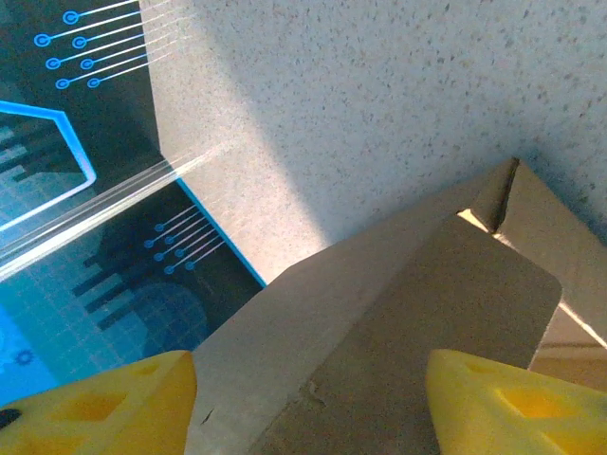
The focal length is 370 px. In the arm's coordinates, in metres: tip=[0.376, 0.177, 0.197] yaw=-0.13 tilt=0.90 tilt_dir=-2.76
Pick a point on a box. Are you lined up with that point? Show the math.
Box: at (500, 227)
Going straight down, the gripper lands at: (598, 103)
Gap right in the picture ≈ 0.003 m
Gap up in the picture ≈ -0.029 m
Picture right, in the arm's axes = (cos(yaw), sin(yaw)) = (cos(-0.13), sin(-0.13)) = (0.992, -0.130)
Picture up, in the arm's axes = (-sin(yaw), cos(yaw)) = (0.130, 0.992)
Move = gap right × picture right + gap up × picture up = 0.003 × (0.992, -0.130) + (-0.029) × (0.130, 0.992) = (-0.001, -0.029) m
Goal = tip + move = (0.376, 0.177) + (-0.001, -0.029) = (0.375, 0.148) m
Length of the move = √((-0.001)² + (-0.029)²) = 0.029 m
Lined up (within 0.02 m)? 0.029 ≥ 0.02, so no
